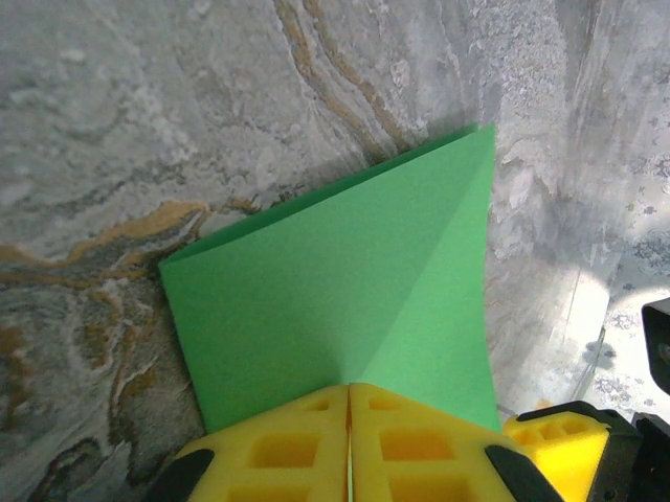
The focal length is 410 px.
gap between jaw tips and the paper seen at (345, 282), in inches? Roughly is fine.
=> 1 inch
